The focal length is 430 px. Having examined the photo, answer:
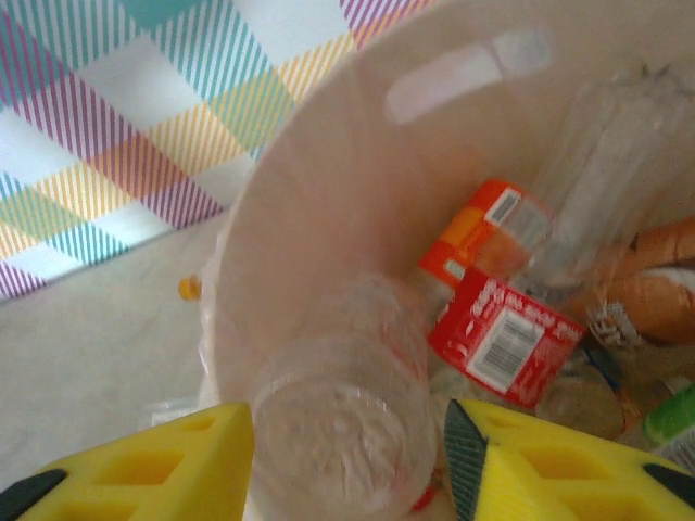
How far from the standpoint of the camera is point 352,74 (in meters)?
0.20

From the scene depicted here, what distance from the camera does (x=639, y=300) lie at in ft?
0.65

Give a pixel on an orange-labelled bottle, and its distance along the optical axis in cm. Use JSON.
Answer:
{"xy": [472, 233], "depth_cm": 26.3}

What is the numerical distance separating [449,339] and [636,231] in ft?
0.37

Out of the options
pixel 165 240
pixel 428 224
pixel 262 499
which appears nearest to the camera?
pixel 262 499

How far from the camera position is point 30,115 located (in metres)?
0.45

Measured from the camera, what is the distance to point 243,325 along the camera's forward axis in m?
0.17

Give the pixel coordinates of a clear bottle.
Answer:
[331,417]

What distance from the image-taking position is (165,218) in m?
0.62

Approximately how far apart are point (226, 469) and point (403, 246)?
0.755 feet

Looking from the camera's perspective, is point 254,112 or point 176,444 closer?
point 176,444

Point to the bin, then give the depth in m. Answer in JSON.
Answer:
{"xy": [326, 185], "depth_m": 0.223}

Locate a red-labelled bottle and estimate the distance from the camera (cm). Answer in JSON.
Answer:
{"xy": [505, 338], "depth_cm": 18.9}

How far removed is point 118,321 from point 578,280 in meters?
0.59

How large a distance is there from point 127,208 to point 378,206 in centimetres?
46.3

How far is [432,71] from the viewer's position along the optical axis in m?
0.22

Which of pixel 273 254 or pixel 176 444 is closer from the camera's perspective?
pixel 176 444

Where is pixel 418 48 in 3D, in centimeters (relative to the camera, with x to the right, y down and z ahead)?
(3.7, -10.4, 20.7)

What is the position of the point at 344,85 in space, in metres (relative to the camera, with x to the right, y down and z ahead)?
(0.001, -0.085, 0.204)

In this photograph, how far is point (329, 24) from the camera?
416 mm

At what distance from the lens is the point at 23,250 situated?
2.066ft
